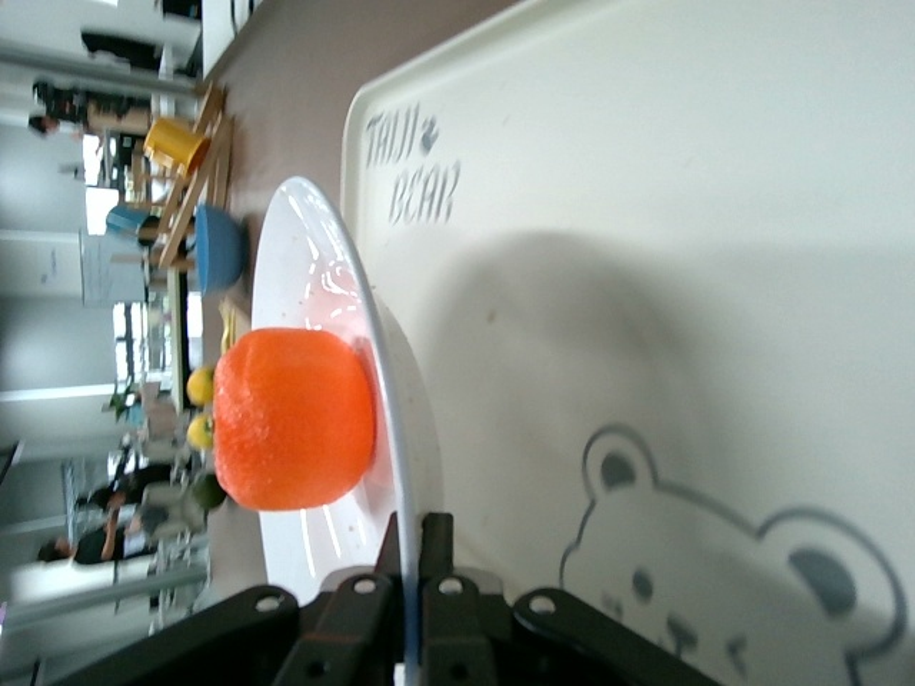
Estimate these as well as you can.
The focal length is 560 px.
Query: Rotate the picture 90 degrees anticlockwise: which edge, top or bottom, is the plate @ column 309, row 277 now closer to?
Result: bottom
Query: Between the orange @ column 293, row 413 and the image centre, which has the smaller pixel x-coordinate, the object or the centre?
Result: the object
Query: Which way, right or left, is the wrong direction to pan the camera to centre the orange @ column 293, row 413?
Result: right
